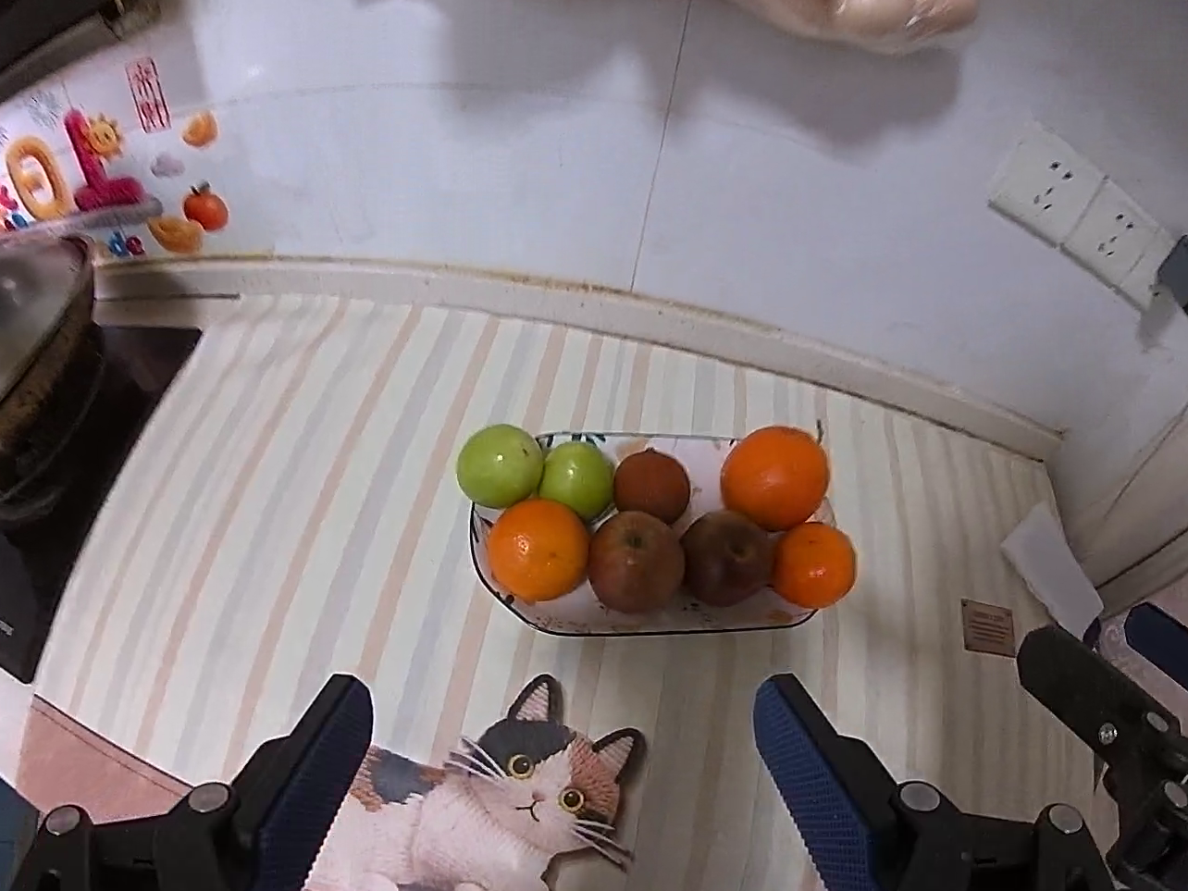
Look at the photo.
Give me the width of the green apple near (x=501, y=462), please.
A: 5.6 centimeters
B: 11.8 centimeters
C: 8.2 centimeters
A
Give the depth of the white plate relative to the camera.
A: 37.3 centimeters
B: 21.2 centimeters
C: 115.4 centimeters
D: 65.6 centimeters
A
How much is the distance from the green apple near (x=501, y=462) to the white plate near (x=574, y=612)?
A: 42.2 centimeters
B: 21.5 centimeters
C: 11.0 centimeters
C
